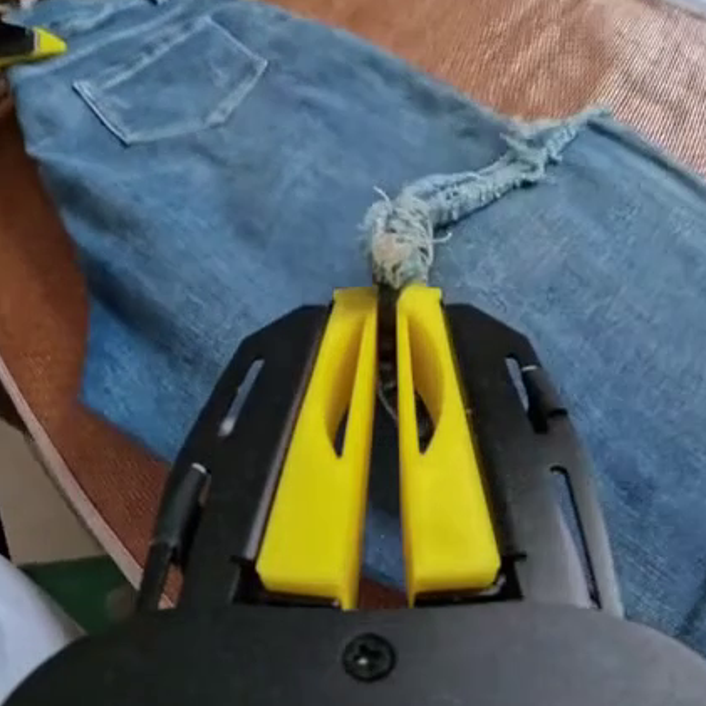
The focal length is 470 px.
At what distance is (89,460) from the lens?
0.31m

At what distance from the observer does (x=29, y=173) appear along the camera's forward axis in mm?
438

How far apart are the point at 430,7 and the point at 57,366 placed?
53.9 centimetres

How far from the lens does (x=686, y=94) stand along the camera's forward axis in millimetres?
349

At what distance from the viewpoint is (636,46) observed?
384mm

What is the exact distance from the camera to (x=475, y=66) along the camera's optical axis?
40.0 centimetres

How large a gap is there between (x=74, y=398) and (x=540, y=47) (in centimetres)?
54.7

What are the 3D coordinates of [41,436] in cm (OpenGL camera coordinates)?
(-24.2, -6.9, -32.3)

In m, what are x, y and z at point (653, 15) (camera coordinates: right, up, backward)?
(0.363, 0.408, -0.402)

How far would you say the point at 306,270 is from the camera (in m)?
0.31

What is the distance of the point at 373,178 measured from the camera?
0.34 metres

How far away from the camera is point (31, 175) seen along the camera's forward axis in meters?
0.44

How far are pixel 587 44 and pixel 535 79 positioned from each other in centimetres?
10.0

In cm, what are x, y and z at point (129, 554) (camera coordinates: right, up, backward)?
(-14.7, -13.2, -27.9)

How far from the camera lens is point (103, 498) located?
0.982 feet
